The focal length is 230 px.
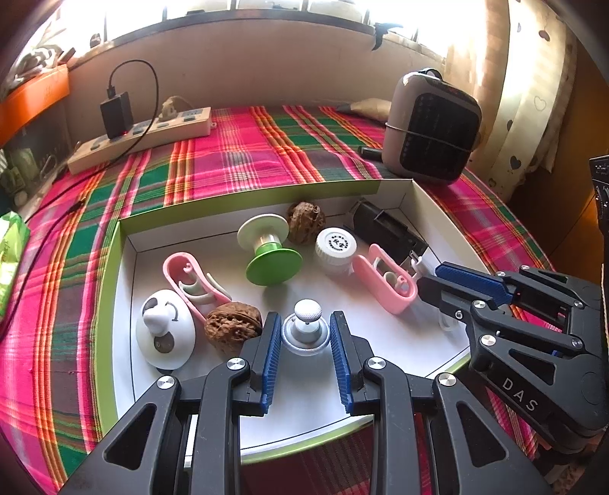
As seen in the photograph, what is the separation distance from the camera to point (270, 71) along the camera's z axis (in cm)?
35.2

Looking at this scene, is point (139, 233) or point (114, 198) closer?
point (139, 233)

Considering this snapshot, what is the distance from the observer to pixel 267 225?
13.9 centimetres

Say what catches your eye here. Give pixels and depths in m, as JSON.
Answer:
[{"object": "white round holder", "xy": [164, 329], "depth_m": 0.097}, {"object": "small silver knob", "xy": [305, 329], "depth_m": 0.108}, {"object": "green-and-white spool", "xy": [268, 251], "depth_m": 0.121}, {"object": "white cap", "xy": [336, 248], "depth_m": 0.147}]

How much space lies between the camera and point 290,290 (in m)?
0.146

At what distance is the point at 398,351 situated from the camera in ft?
0.419

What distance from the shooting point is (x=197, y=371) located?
0.106 m

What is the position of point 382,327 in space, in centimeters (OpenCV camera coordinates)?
(4.9, 4.3, 13.7)

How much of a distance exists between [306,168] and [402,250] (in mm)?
140

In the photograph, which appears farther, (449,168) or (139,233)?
(449,168)

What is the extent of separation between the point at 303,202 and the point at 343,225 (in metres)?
0.044

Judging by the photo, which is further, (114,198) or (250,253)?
(114,198)

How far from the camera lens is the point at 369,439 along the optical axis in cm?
9.5

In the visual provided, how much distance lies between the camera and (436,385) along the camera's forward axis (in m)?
0.062

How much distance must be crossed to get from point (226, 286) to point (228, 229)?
0.148ft

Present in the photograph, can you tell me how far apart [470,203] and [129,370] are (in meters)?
0.393

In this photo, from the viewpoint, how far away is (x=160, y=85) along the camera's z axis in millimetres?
299

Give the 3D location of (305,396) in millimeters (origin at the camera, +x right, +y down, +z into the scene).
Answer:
(1, 72, 108)
